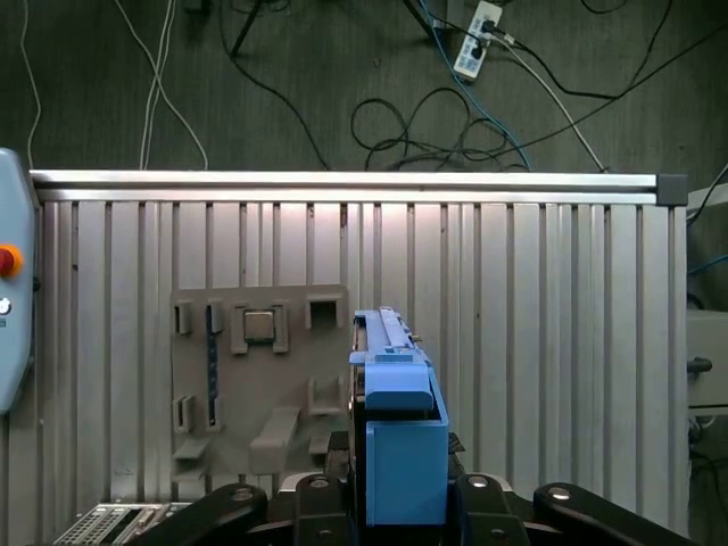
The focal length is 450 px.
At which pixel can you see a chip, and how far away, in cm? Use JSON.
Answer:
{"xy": [258, 328], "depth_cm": 51.4}

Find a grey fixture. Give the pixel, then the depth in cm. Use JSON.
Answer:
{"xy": [245, 386], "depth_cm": 52.5}

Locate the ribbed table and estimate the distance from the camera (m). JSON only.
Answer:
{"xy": [546, 342], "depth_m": 0.542}

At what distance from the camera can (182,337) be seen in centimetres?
52.5

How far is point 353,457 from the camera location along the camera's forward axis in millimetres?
123

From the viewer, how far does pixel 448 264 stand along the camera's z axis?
541 mm

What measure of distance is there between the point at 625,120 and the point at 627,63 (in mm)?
179

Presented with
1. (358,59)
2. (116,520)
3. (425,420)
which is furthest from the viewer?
(358,59)

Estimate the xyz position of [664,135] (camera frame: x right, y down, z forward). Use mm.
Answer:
(957, -449, 1407)

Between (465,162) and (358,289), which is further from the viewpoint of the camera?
(465,162)

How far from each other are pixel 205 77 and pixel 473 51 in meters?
0.827

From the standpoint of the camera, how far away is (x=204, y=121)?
1377mm

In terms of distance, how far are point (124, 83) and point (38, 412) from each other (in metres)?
1.186

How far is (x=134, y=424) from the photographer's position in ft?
1.739

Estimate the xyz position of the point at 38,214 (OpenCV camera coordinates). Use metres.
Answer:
(-0.376, -0.074, 0.519)

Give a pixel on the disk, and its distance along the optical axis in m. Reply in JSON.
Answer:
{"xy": [393, 398], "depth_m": 0.111}

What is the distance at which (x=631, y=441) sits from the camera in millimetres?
542

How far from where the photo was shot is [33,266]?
0.501 m

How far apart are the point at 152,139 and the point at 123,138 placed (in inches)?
3.58

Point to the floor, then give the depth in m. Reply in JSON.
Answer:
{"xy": [286, 69], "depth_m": 1.380}

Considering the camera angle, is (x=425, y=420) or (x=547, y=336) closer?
(x=425, y=420)

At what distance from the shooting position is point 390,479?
0.110m
